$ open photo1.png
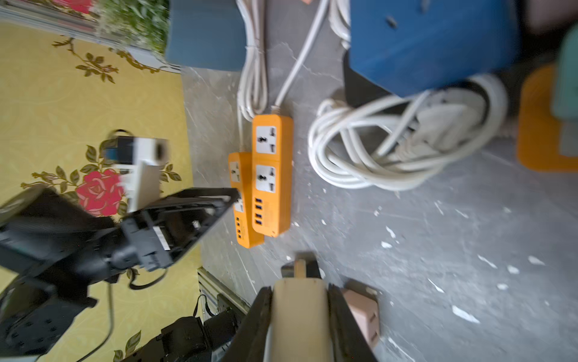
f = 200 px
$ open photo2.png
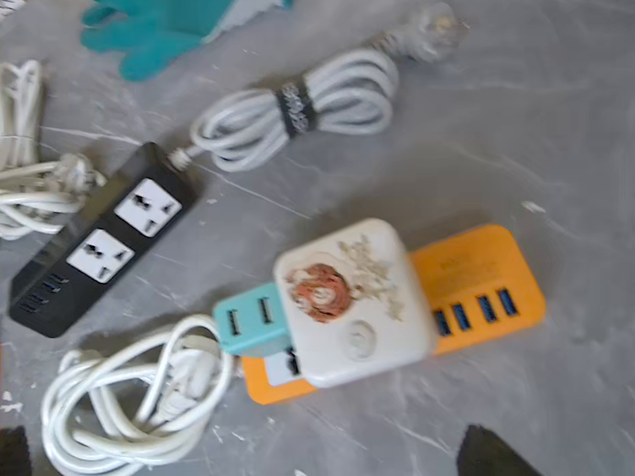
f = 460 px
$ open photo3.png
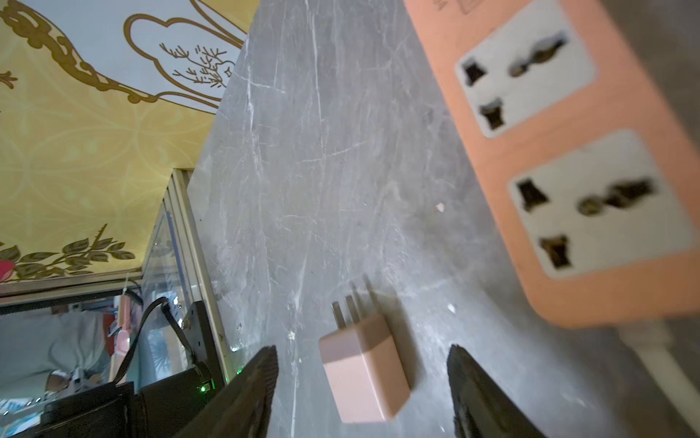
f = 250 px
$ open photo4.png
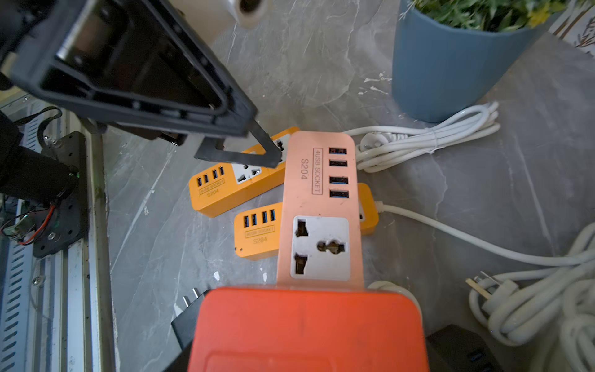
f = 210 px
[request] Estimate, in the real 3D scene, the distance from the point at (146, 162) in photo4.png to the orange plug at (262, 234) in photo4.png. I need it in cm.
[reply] Somewhere around 25.0 cm.
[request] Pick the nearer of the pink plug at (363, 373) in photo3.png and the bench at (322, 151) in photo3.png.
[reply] It looks like the pink plug is nearer.
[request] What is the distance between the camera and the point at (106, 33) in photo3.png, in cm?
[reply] The point at (106, 33) in photo3.png sits about 24.9 cm away.
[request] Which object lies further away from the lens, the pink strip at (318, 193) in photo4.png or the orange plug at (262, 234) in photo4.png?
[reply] I think the orange plug.
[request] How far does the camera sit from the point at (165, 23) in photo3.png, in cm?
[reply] Its depth is about 26.2 cm.
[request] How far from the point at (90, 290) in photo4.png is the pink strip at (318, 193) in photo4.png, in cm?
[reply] ~34.1 cm
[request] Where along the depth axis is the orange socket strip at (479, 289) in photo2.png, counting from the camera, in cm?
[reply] Maybe 24.9 cm.
